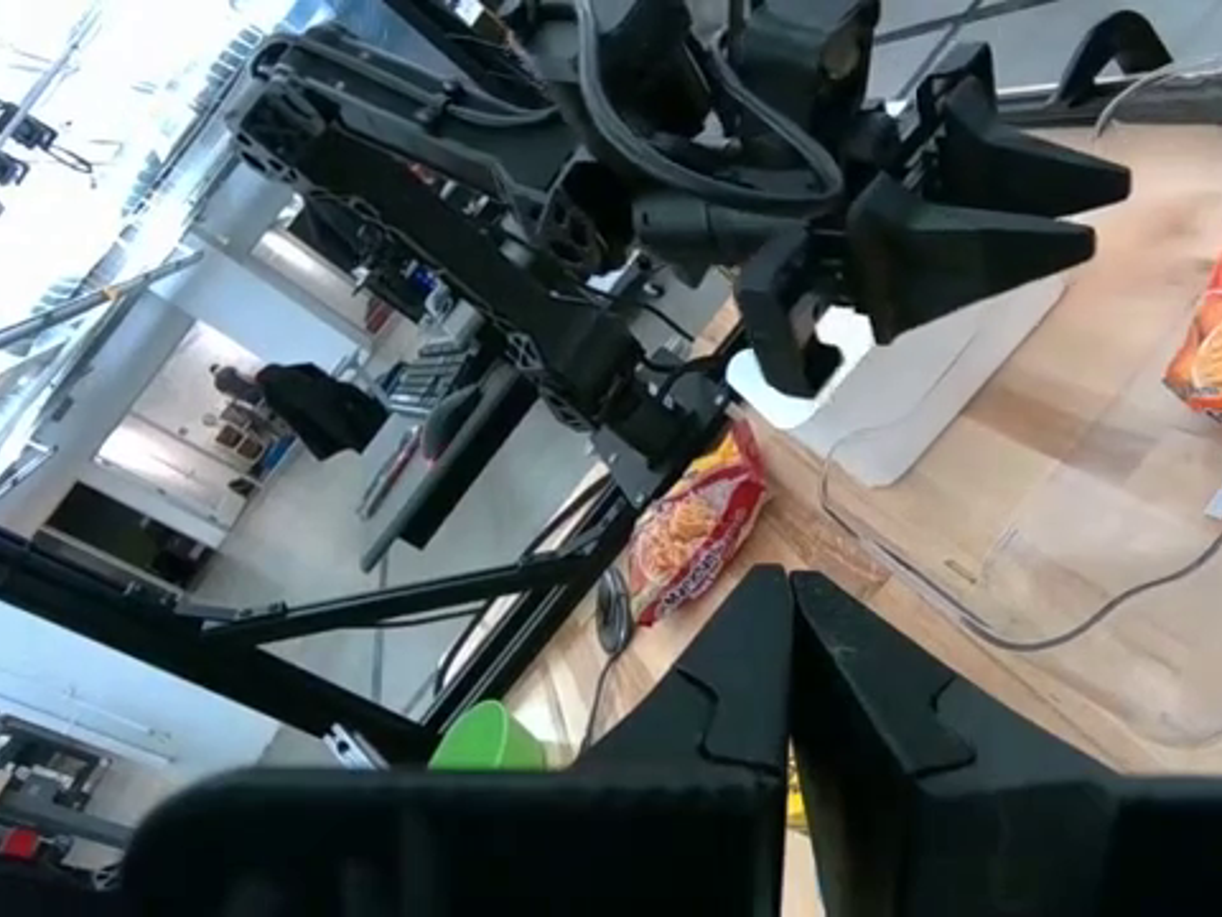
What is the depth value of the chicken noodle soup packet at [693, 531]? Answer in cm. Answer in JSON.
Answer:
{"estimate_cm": 58.0}
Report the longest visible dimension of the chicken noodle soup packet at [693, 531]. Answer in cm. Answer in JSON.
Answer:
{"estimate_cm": 13.3}
